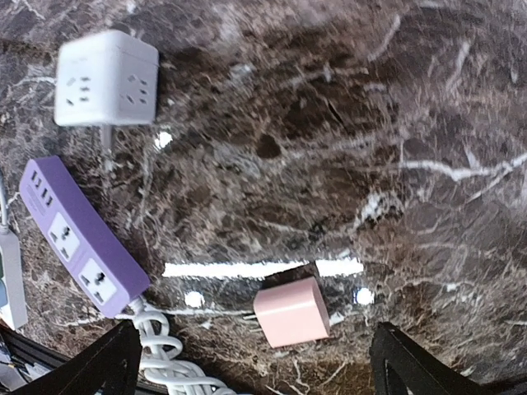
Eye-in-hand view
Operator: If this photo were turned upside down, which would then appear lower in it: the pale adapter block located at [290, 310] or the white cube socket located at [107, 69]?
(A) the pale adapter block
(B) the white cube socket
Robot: B
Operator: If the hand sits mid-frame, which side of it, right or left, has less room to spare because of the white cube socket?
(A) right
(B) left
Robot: B
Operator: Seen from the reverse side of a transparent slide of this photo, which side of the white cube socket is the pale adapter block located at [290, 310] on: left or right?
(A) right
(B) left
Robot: B
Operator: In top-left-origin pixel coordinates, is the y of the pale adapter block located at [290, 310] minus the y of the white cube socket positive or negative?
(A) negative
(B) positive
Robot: B
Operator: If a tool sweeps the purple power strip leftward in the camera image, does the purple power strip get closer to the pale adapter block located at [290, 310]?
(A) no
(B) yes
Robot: A
